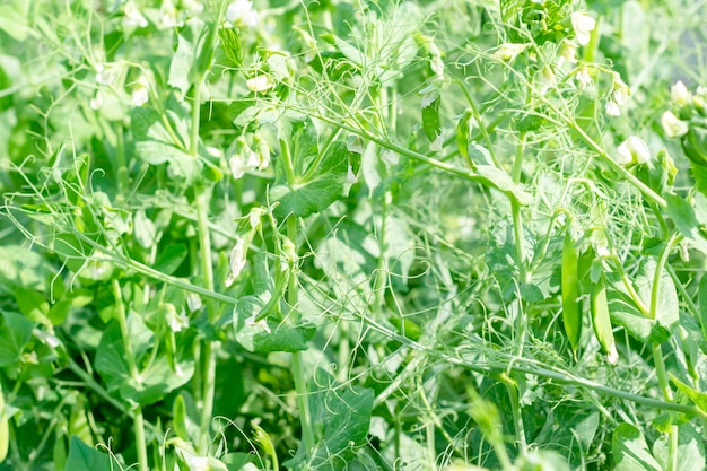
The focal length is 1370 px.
- What width must the gripper clear to close on the green leaf near 147,376 in centimeters?
- 4.5 centimetres.
- will need to grip the broad leaf near 315,185, how wide is it
Use centimeters.
- 4.1 centimetres.
- Can you estimate how long the green pea pod near 570,291 is in centimeters?
- 7.0 centimetres.
- How long is the white pea flower near 236,261 in reality in centimeters?
- 2.9 centimetres.
- Any idea how far the white pea flower near 236,261 is from the green pea pod near 570,291 in centimeters?
- 19.1 centimetres.
